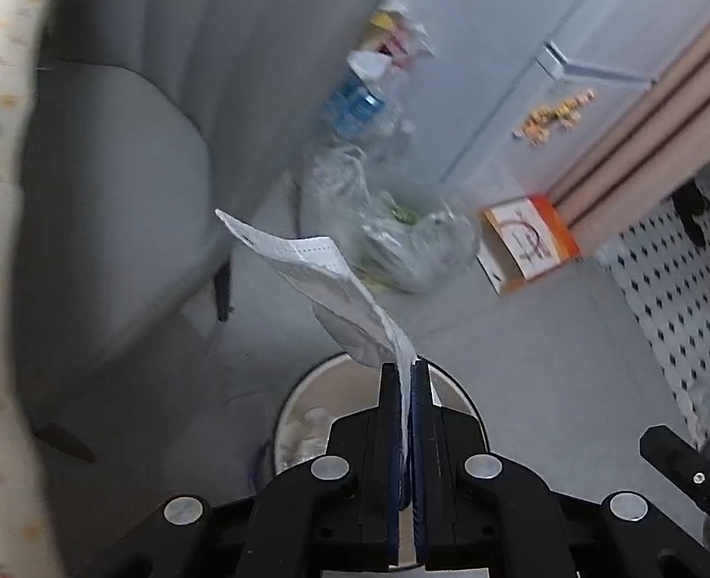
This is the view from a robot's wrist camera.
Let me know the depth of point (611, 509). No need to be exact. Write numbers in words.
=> Six centimetres
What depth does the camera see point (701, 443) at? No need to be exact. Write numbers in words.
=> One hundred nineteen centimetres
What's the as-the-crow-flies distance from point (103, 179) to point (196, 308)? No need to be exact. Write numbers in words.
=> Forty-six centimetres
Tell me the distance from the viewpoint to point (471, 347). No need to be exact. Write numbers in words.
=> One hundred six centimetres
